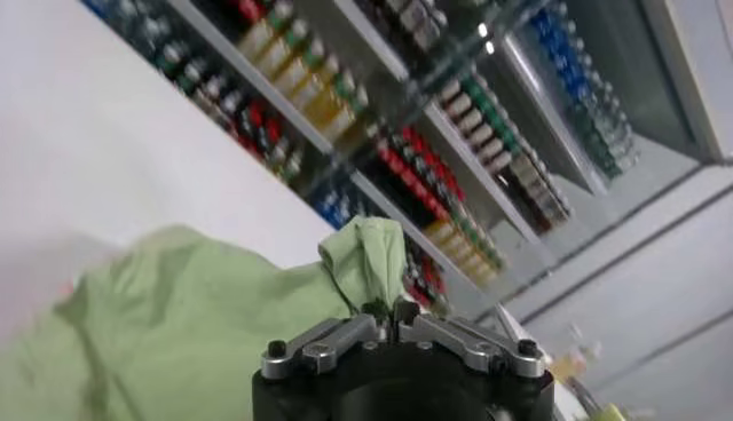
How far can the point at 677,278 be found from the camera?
9.127 ft

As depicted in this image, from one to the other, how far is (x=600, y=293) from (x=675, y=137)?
165.5 cm

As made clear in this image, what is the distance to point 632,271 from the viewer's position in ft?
8.918

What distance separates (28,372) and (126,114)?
29.2 centimetres

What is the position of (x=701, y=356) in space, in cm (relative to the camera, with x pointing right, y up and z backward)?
(281.8, -117.3, -315.4)

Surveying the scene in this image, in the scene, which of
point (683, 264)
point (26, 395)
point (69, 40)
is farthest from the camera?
point (683, 264)

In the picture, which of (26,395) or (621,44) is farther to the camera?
(621,44)

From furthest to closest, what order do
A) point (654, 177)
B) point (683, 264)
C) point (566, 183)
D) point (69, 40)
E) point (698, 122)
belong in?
point (683, 264), point (566, 183), point (654, 177), point (698, 122), point (69, 40)

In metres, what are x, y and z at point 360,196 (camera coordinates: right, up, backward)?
(-0.028, 0.090, -1.646)

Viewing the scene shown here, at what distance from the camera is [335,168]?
125.6 centimetres

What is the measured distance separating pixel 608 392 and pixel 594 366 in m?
0.395

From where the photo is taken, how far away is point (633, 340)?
9.911ft

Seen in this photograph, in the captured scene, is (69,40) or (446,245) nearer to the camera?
(69,40)

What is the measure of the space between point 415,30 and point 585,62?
0.659m

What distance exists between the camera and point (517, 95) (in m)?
1.614

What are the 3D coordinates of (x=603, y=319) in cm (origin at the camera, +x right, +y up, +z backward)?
(182.8, -79.5, -289.8)

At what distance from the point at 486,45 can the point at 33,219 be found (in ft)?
3.885

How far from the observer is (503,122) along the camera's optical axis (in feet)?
4.632

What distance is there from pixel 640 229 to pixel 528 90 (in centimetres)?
180.5

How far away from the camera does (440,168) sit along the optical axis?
1.459 metres

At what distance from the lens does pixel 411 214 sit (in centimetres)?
152.3

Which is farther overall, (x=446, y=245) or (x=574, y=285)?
(x=574, y=285)

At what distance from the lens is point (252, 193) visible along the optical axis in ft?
1.699
